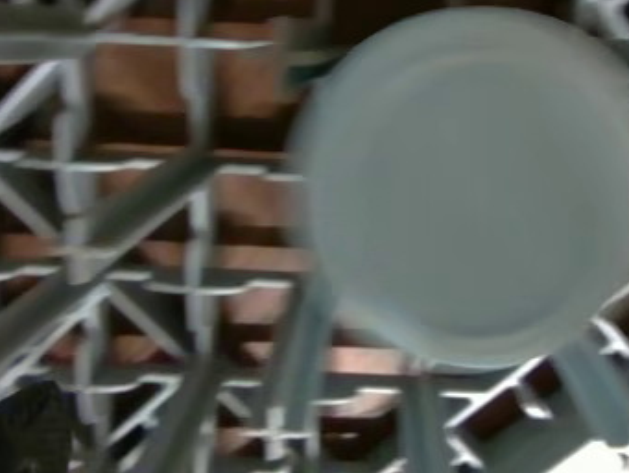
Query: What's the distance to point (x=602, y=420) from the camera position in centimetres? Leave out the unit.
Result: 13.5
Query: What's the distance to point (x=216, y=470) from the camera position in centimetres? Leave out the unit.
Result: 22.3
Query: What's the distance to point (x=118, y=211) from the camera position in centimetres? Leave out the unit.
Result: 13.6
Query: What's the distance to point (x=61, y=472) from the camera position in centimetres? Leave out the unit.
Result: 9.1
